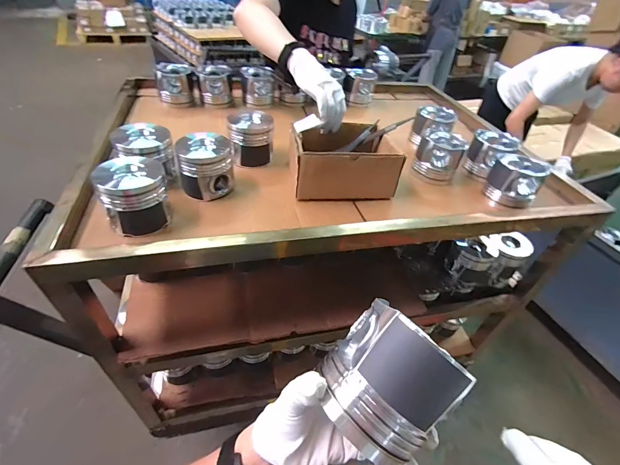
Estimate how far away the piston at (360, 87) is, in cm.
98.9
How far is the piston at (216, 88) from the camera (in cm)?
89.8
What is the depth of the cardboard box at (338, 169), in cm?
64.0
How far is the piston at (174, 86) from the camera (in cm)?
88.1
